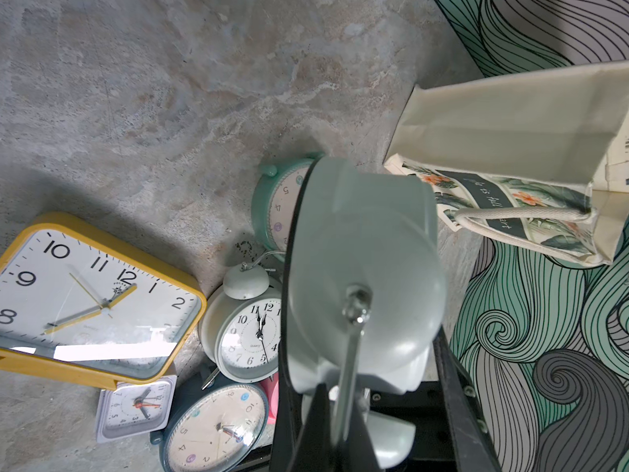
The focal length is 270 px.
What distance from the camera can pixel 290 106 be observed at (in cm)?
33.1

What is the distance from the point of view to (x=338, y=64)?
35.5 cm

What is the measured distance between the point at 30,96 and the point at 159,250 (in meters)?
0.143

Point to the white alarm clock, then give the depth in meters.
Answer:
(249, 338), 0.316 meters

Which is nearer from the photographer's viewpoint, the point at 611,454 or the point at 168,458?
the point at 168,458

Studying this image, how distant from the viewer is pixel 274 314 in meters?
0.325

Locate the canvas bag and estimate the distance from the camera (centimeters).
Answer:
(514,120), 30.7 centimeters

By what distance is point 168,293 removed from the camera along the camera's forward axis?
272 mm

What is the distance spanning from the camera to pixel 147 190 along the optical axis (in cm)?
27.1

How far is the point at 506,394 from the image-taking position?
0.662m

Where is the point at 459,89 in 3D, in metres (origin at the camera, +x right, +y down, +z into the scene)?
(0.205, -0.194, 0.372)

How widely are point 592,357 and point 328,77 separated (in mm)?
777

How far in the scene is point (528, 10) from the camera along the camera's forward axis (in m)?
0.412

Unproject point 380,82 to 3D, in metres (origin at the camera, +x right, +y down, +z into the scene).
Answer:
(0.100, -0.213, 0.399)

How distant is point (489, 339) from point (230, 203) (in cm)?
76.5

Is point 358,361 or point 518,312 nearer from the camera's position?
point 358,361

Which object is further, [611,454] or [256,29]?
[611,454]

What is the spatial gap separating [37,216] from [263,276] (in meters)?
0.192

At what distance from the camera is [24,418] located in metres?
0.257

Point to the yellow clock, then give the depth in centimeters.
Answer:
[75,299], 23.4 centimeters
